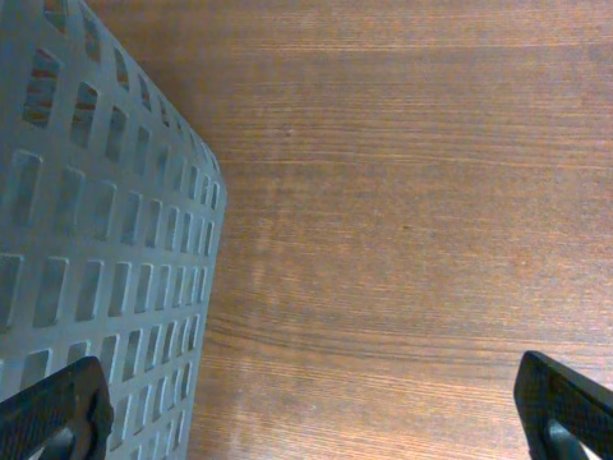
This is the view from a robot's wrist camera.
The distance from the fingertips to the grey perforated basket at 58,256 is 125mm.
